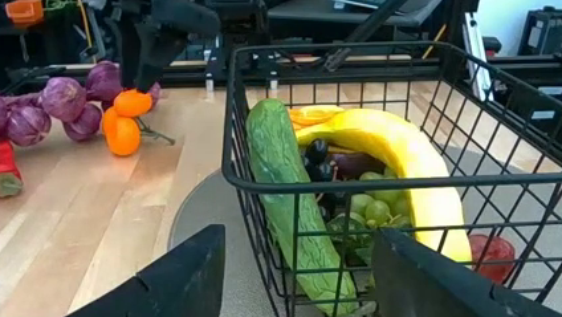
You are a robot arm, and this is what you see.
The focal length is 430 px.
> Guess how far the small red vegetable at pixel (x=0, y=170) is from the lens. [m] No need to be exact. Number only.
0.41
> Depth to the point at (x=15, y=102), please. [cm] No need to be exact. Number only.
49
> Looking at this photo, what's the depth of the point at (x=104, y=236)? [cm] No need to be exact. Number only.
36
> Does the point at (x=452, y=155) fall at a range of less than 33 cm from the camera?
nope
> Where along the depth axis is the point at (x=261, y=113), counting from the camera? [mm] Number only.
323
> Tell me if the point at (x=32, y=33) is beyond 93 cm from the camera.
yep
